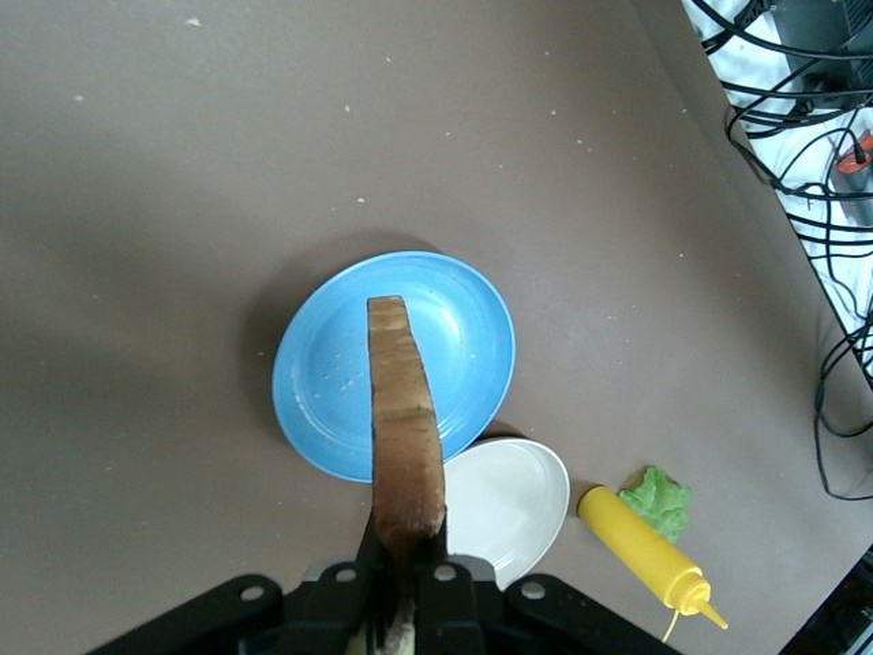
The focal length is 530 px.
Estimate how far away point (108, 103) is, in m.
0.298
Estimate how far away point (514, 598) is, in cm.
10.7
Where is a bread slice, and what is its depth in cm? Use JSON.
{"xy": [404, 410], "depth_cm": 14.5}
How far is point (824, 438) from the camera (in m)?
0.796
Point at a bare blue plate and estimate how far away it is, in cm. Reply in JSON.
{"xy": [322, 384], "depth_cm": 40.8}
